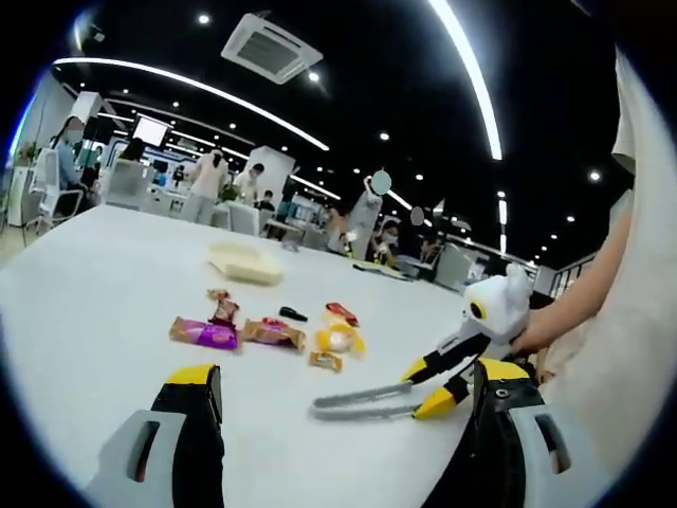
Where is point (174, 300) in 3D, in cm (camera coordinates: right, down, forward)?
(-24.7, 5.6, 25.4)

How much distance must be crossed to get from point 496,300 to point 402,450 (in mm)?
176

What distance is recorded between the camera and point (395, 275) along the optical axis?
151.0 centimetres

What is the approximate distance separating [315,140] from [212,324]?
450.5 centimetres

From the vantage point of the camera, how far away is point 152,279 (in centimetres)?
27.0

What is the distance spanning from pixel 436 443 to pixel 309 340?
8.85 inches

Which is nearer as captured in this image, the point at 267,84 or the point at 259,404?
the point at 259,404

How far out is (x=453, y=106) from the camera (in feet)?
6.886

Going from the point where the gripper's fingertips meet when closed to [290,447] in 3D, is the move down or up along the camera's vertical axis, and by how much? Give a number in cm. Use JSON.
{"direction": "down", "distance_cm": 9.2}

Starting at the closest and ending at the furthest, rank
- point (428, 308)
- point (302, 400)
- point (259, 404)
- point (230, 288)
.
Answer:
point (259, 404) → point (302, 400) → point (230, 288) → point (428, 308)

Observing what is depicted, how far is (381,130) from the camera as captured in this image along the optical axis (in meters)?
3.303

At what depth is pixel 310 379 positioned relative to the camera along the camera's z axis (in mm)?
225

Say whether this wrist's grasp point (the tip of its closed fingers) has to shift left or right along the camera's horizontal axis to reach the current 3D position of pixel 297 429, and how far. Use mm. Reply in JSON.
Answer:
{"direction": "left", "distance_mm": 36}

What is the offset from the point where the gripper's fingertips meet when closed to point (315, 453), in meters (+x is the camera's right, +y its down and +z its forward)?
(-0.019, 0.099, 0.002)

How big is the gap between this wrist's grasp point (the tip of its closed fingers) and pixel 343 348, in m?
0.198

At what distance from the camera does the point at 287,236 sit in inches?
44.33

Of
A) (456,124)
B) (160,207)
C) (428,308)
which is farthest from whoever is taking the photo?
(456,124)

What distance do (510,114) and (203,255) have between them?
3099 millimetres

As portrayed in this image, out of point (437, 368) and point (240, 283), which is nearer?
point (437, 368)

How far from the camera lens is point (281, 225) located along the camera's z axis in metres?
3.509

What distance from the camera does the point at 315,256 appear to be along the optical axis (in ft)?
3.932

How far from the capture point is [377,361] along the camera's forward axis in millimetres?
314

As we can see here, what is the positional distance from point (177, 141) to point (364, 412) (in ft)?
22.717

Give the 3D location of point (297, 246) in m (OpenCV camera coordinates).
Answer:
(-0.233, -0.079, 1.120)

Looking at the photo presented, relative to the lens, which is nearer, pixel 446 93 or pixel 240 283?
pixel 240 283

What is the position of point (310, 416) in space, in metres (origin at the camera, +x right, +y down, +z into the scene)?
(-0.030, 0.141, 0.168)

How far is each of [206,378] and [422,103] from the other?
3.283 meters
